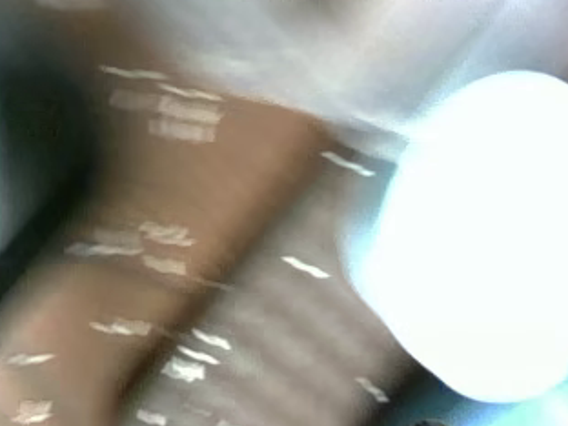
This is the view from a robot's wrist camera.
The depth of the point at (243, 425) is 26 cm.
The depth of the point at (99, 64) is 20 cm.
The depth of the point at (375, 0) is 24 cm.
The depth of the point at (550, 42) is 29 cm.
The depth of the point at (357, 228) is 26 cm.
